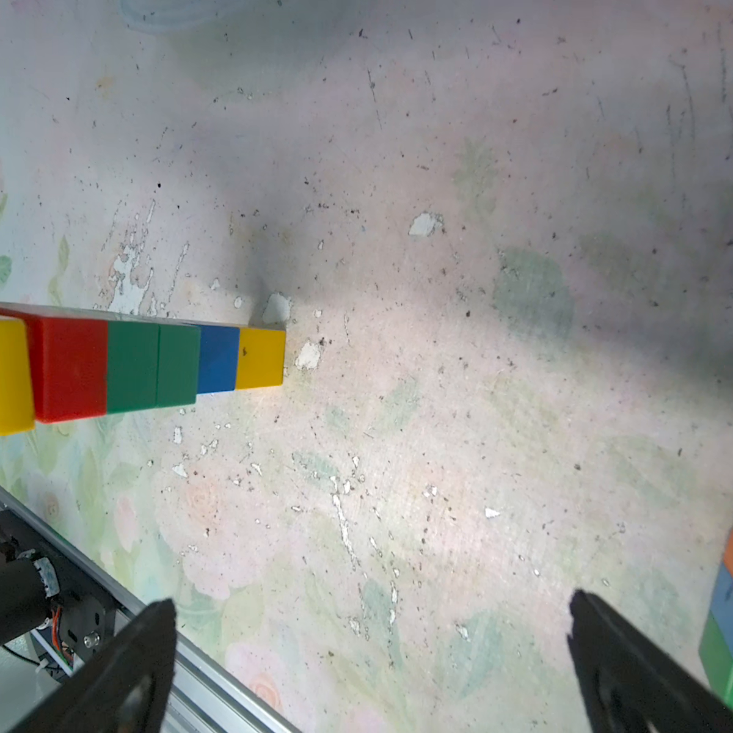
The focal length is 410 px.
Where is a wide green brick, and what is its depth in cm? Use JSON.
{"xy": [176, 337], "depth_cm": 17.0}
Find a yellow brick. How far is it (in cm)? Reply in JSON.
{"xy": [261, 344], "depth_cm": 23.5}
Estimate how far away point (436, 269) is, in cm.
20.5
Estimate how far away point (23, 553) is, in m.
0.398
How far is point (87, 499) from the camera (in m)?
0.371
